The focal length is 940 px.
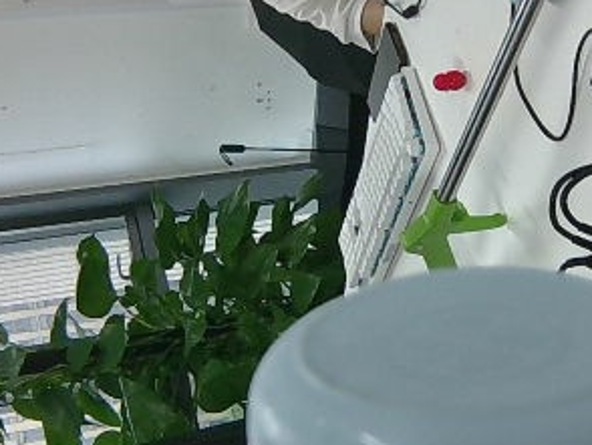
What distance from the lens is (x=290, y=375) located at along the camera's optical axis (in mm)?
116

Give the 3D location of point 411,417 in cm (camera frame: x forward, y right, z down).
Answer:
(10.3, 1.3, 2.1)

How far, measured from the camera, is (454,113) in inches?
41.64

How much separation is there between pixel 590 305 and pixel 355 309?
3.2 cm

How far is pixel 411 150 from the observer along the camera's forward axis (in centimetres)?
113.8

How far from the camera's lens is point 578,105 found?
78.9cm

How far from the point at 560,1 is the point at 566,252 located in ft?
0.753

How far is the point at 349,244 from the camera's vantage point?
1482 millimetres

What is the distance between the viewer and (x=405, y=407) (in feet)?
0.343

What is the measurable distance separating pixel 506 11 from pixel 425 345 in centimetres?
83.2

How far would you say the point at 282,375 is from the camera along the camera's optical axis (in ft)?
0.382

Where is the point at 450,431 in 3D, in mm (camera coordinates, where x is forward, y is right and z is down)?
(100, 16, 22)

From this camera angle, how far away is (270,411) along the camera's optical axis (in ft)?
0.372

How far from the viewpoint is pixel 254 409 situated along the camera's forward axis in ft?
0.386

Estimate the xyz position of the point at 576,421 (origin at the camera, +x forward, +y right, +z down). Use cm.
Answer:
(10.0, 3.0, 2.2)
